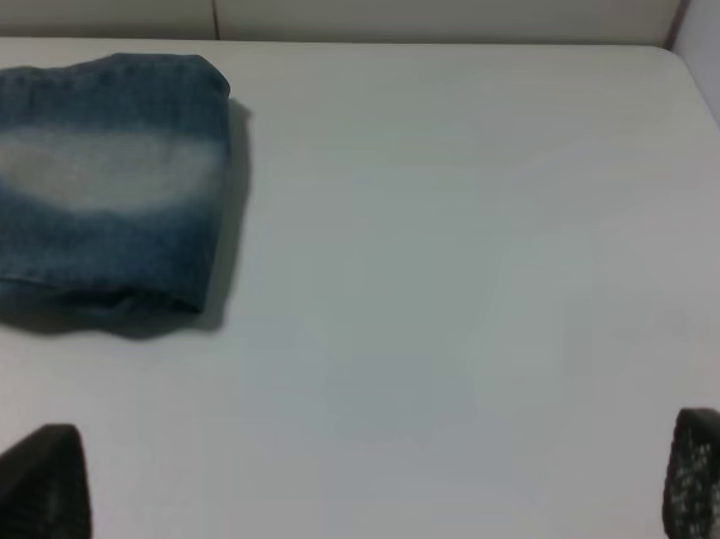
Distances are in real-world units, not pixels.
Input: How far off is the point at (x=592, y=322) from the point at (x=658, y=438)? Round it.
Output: 8 cm.
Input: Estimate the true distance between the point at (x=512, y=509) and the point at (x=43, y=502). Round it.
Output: 34 cm.
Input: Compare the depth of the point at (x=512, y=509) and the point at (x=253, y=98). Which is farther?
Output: The point at (x=253, y=98).
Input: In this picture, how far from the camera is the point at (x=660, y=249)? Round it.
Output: 53 cm.
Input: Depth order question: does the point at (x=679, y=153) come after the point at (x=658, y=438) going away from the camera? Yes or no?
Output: Yes.
